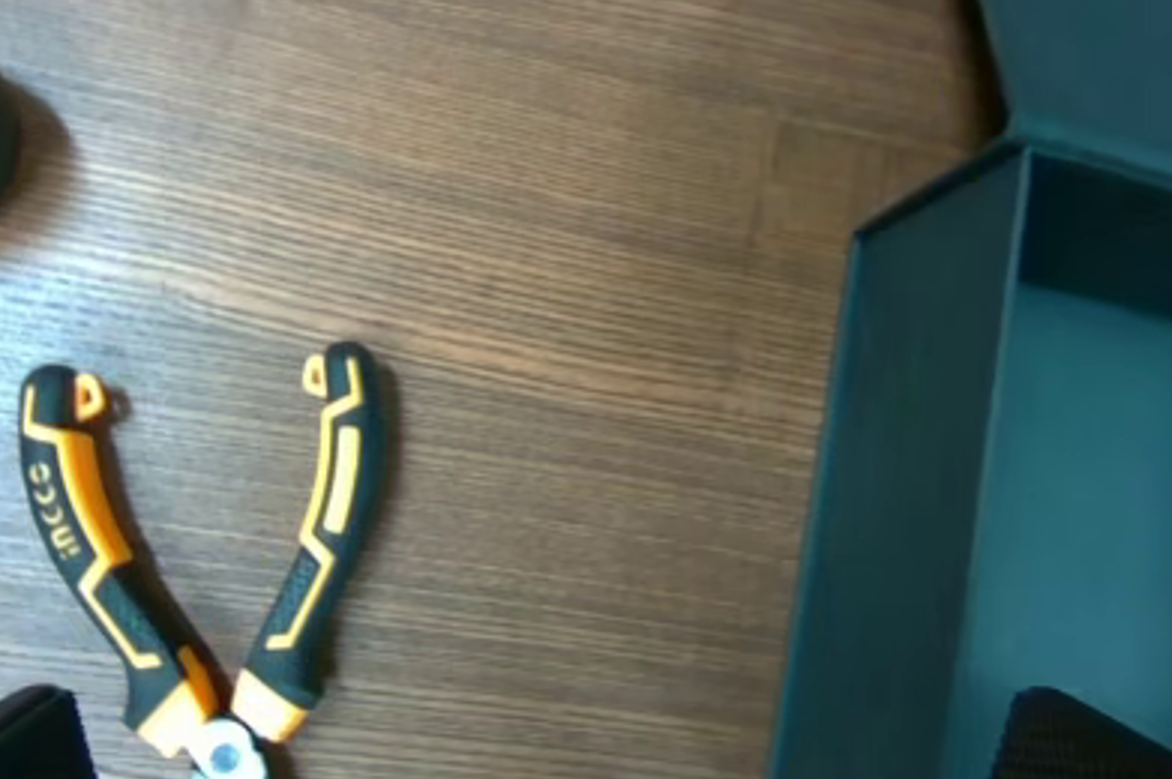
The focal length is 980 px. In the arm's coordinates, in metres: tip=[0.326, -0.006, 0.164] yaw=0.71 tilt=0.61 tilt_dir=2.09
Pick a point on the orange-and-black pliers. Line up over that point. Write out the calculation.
Orange-and-black pliers: pixel (205, 729)
Where the gripper would land: (458, 598)
Error right in the picture ≈ -0.064 m
Error up in the picture ≈ -0.031 m
Picture right, in the arm's axes = (cos(yaw), sin(yaw)) = (cos(0.71), sin(0.71)) = (0.758, 0.652)
Picture up, in the arm's axes = (-sin(yaw), cos(yaw)) = (-0.652, 0.758)
Move = error right * picture right + error up * picture up = -0.064 * (0.758, 0.652) + (-0.031) * (-0.652, 0.758) = (-0.028, -0.065) m
Target = tip + move = (0.326, -0.006) + (-0.028, -0.065) = (0.298, -0.071) m
Distance to move = sqrt((-0.028)^2 + (-0.065)^2) = 0.071 m
Lined up already (within 0.02 m)? 0.071 >= 0.02, so no
